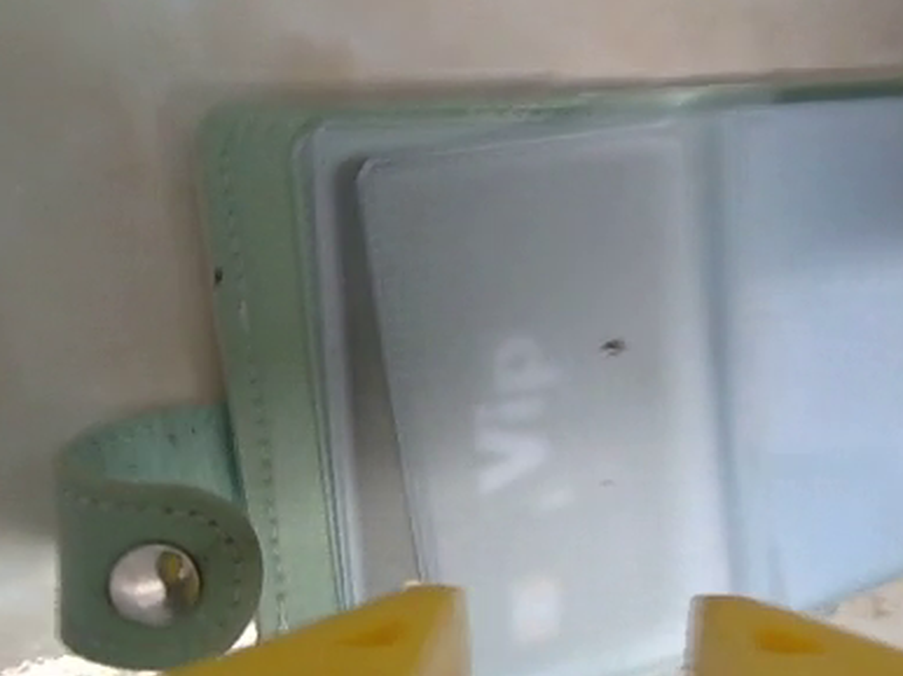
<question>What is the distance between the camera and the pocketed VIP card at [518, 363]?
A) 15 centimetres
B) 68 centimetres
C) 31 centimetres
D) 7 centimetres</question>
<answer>A)</answer>
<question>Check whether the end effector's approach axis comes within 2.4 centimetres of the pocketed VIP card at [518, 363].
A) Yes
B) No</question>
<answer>A)</answer>
